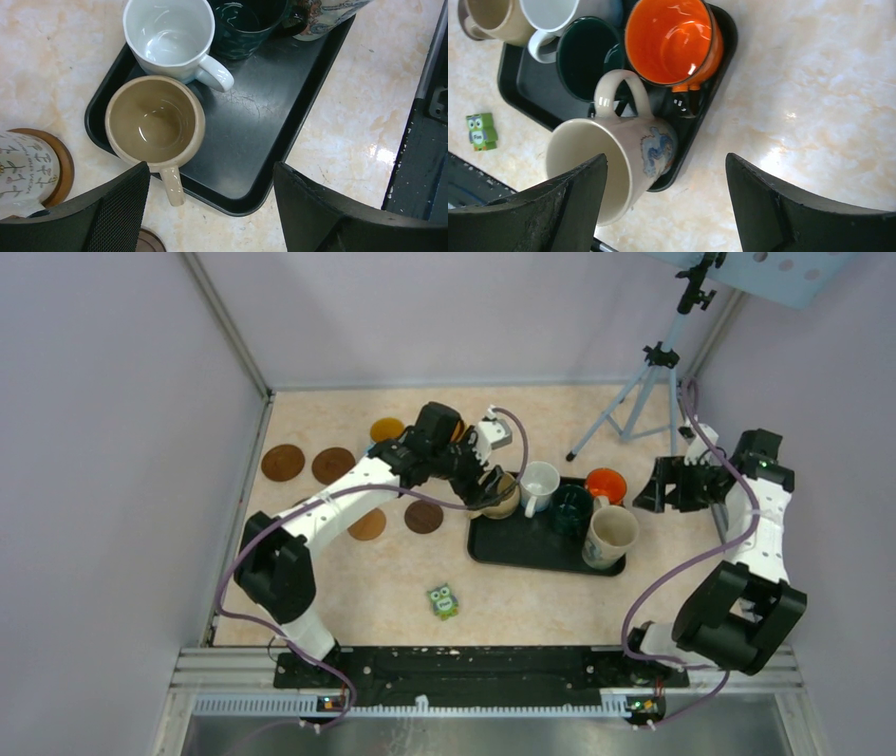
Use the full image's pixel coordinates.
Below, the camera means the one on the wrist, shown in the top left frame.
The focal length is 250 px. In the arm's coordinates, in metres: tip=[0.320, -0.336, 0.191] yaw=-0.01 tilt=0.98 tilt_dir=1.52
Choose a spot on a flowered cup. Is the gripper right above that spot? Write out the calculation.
Flowered cup: at (11, 170)
Where the gripper would land: (202, 166)
Error right in the image ~ -0.165 m
Error up in the image ~ -0.004 m
Image right, in the arm's axes = (cos(yaw), sin(yaw)) = (cos(-0.01), sin(-0.01)) = (1.000, -0.010)
Image up, in the arm's axes = (-sin(yaw), cos(yaw)) = (0.010, 1.000)
Move = error right * image right + error up * image up = -0.165 * (1.000, -0.010) + (-0.004) * (0.010, 1.000) = (-0.165, -0.002) m
New position = tip + move = (0.320, -0.336) + (-0.165, -0.002) = (0.155, -0.338) m
Length of the move = sqrt((-0.165)**2 + (-0.002)**2) = 0.165 m
Lined up (within 0.02 m)? 0.165 >= 0.02, so no
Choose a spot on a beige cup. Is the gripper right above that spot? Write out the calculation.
Beige cup: at (156, 121)
Where the gripper would land: (202, 166)
Error right in the image ~ -0.060 m
Error up in the image ~ 0.056 m
Image right, in the arm's axes = (cos(yaw), sin(yaw)) = (cos(-0.01), sin(-0.01)) = (1.000, -0.010)
Image up, in the arm's axes = (-sin(yaw), cos(yaw)) = (0.010, 1.000)
Move = error right * image right + error up * image up = -0.060 * (1.000, -0.010) + 0.056 * (0.010, 1.000) = (-0.059, 0.057) m
New position = tip + move = (0.320, -0.336) + (-0.059, 0.057) = (0.261, -0.279) m
Length of the move = sqrt((-0.059)**2 + 0.057**2) = 0.082 m
Lined up (within 0.02 m)? 0.082 >= 0.02, so no
